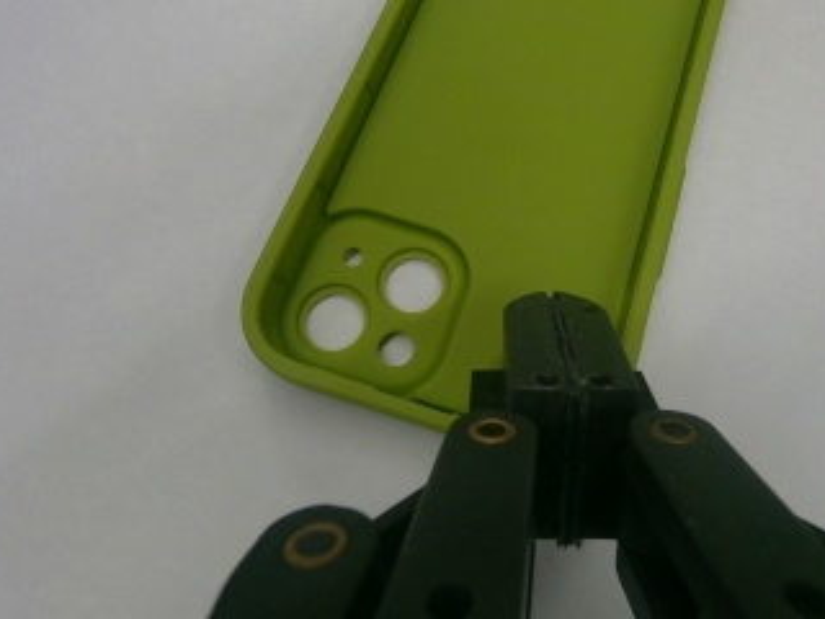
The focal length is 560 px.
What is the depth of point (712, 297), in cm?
12.4
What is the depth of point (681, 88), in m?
0.136
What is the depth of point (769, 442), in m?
0.115
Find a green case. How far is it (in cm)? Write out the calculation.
Position in the image: (493, 171)
Edges: (312, 153), (668, 235)
Span in pixels = sqrt((668 - 312)**2 + (235 - 153)**2) = 365 px
Real span ~ 8.0 cm
Distance from the camera = focal length * real span / span in pixels = 560 * 8.0 / 365 = 12.3 cm
